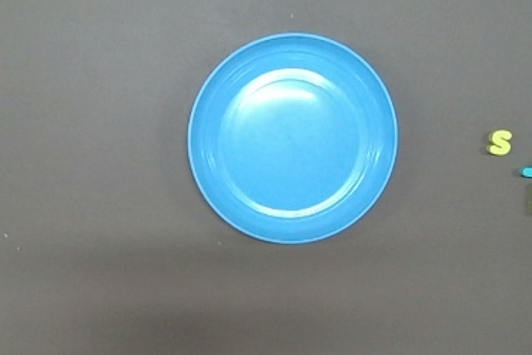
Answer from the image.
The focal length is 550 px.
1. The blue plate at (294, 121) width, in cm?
Just about 19.6 centimeters.
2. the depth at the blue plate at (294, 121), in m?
The camera is 0.533 meters from the blue plate at (294, 121).
